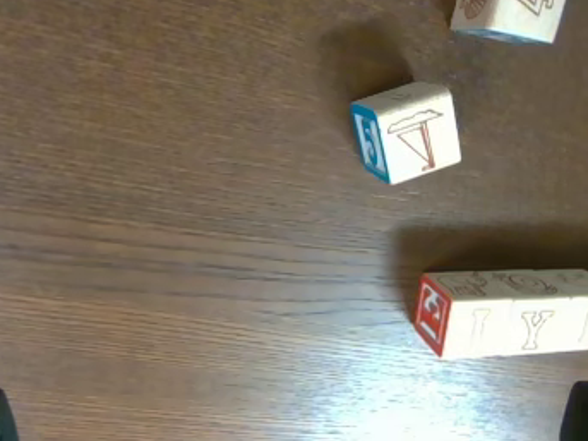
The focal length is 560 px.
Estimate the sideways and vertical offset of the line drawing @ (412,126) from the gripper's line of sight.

4.5 cm right; 1.2 cm up

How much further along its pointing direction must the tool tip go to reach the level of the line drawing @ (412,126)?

13.1 cm

